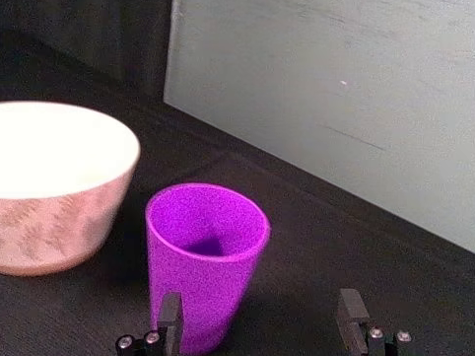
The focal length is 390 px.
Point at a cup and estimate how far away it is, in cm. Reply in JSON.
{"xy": [207, 231], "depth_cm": 23.9}
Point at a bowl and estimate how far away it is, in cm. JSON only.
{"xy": [25, 178], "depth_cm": 30.9}
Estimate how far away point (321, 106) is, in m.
0.735
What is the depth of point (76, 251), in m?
0.250
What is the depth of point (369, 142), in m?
0.702
